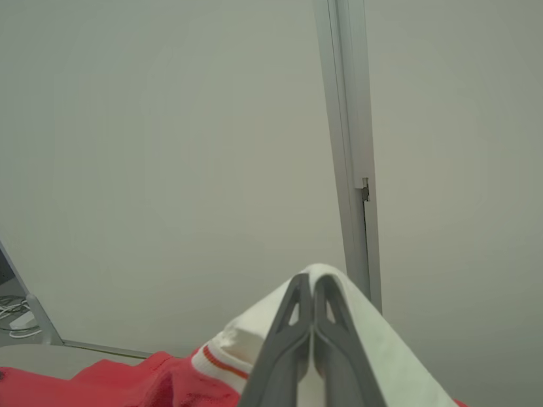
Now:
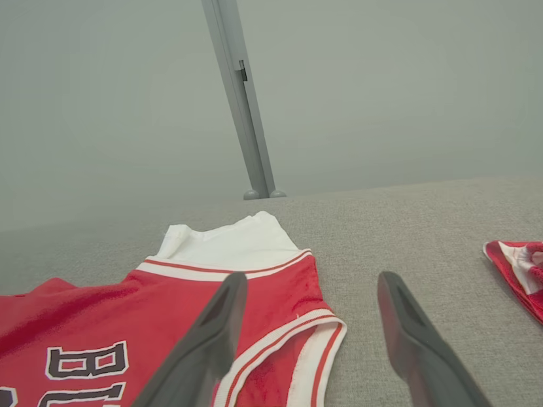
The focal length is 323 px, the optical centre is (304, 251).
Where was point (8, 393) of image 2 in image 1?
out of view
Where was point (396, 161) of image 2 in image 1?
out of view
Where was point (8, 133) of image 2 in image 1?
[113, 222]
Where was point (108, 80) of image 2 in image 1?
[215, 186]
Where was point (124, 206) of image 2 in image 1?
[209, 310]
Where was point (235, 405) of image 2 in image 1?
out of view
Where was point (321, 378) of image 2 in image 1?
out of view
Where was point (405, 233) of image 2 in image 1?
out of view
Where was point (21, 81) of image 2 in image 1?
[132, 177]
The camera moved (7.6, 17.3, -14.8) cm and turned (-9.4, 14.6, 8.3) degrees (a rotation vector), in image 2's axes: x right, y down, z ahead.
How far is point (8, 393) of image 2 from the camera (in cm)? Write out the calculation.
Match in image 1: out of view, so can't triangulate
Estimated depth: about 20.6 cm
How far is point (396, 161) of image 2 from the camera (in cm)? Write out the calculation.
Match in image 1: out of view, so can't triangulate
Estimated depth: about 67.9 cm
